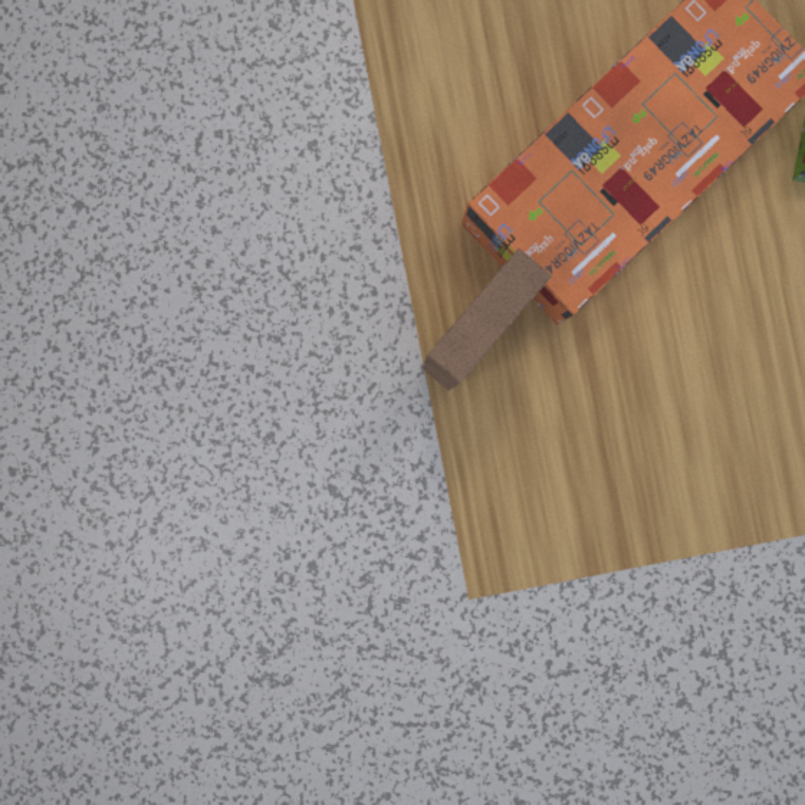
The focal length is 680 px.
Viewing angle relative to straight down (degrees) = 1
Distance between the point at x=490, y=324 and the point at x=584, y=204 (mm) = 106
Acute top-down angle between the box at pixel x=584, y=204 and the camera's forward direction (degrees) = 48
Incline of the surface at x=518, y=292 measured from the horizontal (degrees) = 0
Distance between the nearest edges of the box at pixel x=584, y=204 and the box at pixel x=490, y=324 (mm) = 8
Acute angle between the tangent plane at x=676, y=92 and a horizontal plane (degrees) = 0
